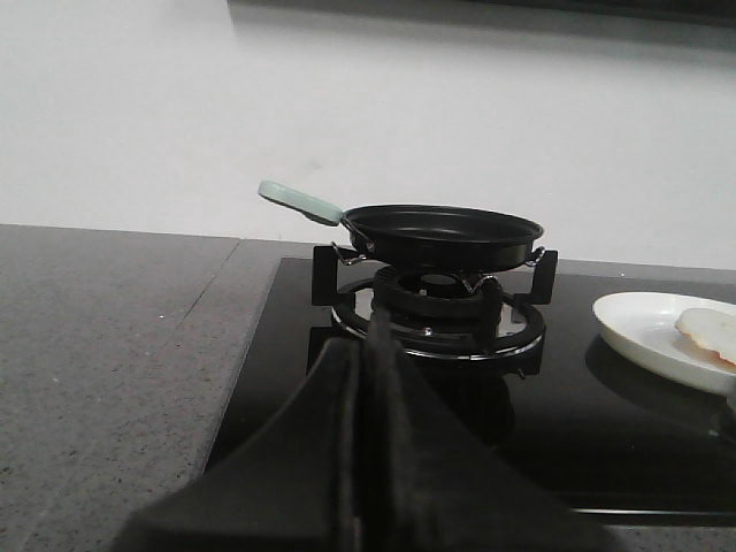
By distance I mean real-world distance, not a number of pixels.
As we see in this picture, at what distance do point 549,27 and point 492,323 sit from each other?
1.476 feet

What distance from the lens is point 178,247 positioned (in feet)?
2.214

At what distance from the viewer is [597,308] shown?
0.483 m

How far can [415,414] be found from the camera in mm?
89

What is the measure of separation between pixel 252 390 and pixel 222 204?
1.414ft

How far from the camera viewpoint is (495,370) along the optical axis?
397mm

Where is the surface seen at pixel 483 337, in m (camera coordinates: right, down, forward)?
(0.084, 0.064, 0.413)

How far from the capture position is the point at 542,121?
0.724 m

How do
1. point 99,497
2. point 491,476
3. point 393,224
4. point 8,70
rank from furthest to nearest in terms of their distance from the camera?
point 8,70 → point 393,224 → point 99,497 → point 491,476

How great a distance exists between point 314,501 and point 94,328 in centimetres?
42.1

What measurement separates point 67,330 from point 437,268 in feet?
0.912

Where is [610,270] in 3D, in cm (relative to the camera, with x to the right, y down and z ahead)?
(31.1, 2.6, 73.2)

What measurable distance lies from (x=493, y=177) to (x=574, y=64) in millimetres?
166

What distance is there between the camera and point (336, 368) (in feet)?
0.361

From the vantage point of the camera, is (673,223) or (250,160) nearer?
(250,160)

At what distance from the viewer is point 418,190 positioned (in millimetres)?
742

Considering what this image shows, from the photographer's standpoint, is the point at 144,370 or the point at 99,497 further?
the point at 144,370

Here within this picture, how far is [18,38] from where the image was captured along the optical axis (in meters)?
0.663

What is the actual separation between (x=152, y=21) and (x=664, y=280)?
691mm

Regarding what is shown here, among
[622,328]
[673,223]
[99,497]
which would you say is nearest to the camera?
[99,497]

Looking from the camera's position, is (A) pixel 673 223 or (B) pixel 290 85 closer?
(B) pixel 290 85

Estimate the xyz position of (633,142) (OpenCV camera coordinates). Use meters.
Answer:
(0.342, -0.140, 0.736)

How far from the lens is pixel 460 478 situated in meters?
0.068
